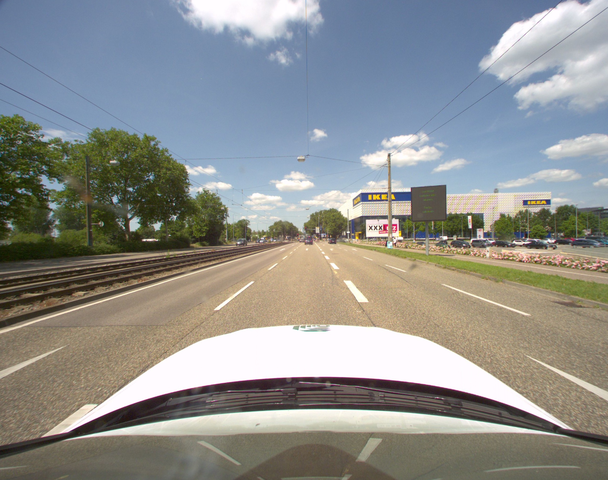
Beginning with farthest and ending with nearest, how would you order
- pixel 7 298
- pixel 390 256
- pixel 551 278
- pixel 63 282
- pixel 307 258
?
pixel 390 256
pixel 307 258
pixel 63 282
pixel 551 278
pixel 7 298

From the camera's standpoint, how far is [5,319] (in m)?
4.23

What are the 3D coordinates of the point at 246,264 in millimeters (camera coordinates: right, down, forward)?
(-3644, 1511, 13448)

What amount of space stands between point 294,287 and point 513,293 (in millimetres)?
6181

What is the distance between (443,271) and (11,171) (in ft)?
112

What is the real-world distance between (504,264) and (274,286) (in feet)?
39.8

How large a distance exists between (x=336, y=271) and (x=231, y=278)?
15.1 ft

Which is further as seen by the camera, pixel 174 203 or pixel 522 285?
pixel 174 203

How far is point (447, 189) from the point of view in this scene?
55.5 feet

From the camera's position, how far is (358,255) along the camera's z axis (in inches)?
803

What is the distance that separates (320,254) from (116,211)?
31.5 m

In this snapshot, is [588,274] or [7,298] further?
[588,274]

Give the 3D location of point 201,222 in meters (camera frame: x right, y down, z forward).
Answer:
(-27.12, -4.15, 57.80)

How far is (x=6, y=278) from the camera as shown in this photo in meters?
9.33

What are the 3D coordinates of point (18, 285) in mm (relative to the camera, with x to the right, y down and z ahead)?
(-9918, 1598, 7792)

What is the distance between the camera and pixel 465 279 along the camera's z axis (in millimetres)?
8378

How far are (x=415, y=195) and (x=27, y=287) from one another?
20.8m

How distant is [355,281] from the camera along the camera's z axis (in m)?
7.83

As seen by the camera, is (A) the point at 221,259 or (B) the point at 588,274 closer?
(B) the point at 588,274

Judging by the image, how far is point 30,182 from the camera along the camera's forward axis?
1838cm

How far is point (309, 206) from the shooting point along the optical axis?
45.6 metres

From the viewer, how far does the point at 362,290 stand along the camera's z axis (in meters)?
6.57

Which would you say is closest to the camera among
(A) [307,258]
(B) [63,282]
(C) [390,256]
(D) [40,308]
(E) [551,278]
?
(D) [40,308]
